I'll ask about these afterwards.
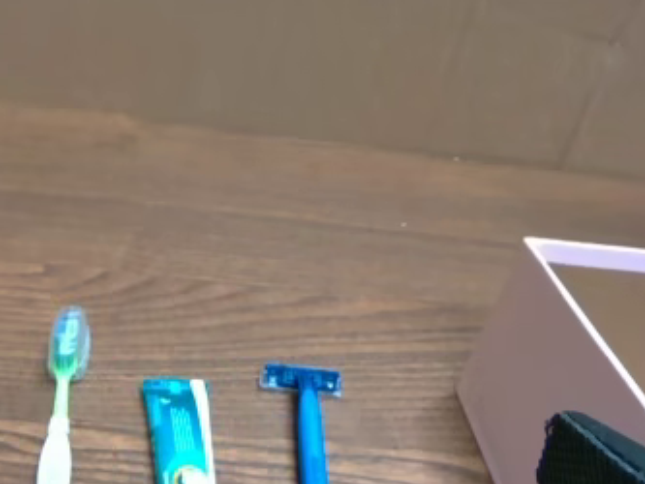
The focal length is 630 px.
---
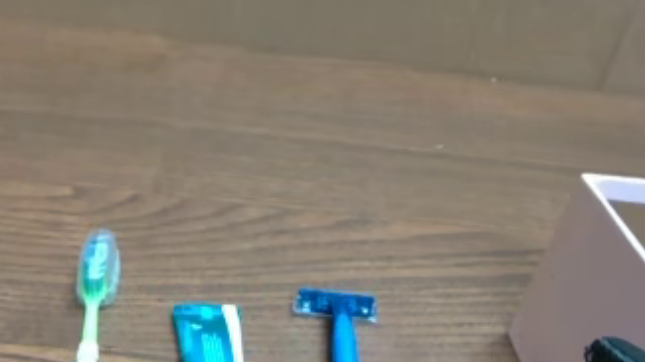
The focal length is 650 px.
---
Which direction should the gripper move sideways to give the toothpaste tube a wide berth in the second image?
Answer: right
